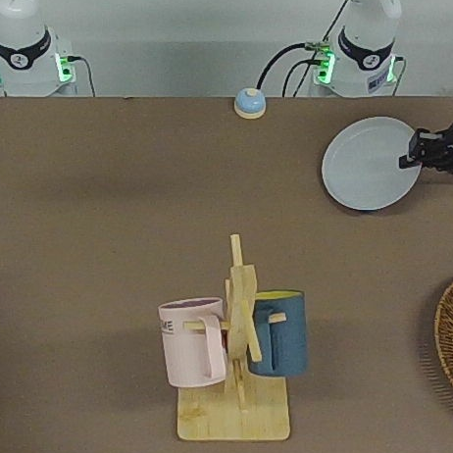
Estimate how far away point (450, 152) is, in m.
1.00
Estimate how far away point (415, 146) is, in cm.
99.9
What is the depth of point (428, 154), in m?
1.02
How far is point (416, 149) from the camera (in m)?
1.01
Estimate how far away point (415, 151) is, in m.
1.01
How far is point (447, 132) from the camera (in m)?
0.97
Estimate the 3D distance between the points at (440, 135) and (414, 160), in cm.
8.0
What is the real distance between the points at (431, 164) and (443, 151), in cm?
6.0
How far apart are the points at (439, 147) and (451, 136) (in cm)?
3.3
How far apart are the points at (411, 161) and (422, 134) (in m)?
0.08
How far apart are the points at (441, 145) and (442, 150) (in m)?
0.01
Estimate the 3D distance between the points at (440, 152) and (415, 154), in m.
0.04
